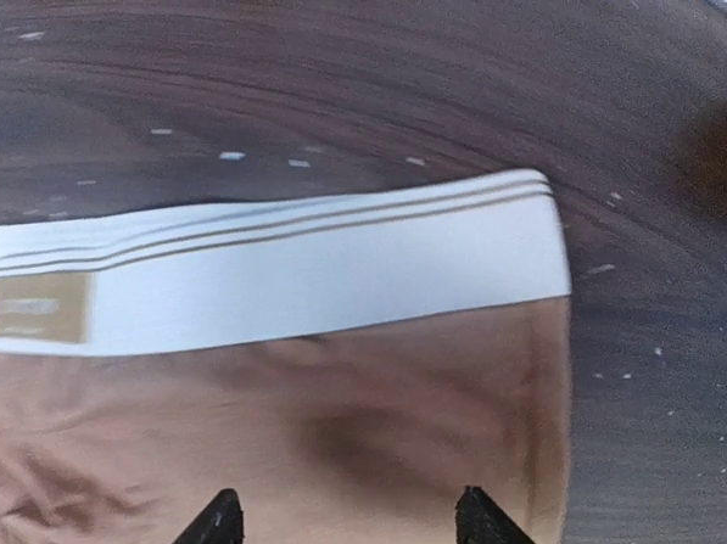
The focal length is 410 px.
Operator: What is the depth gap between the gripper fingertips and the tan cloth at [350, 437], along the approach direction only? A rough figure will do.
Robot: 3 centimetres.
